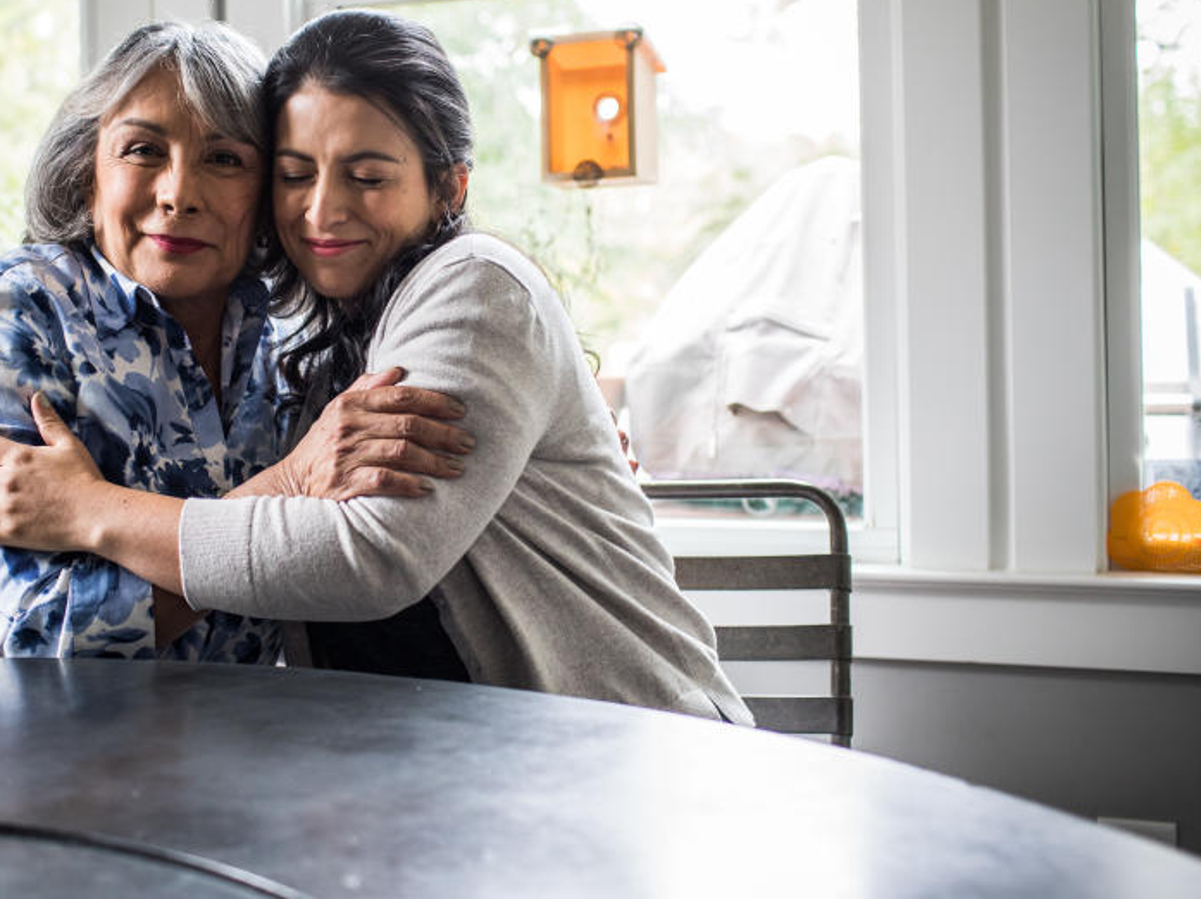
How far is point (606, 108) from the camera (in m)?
2.14
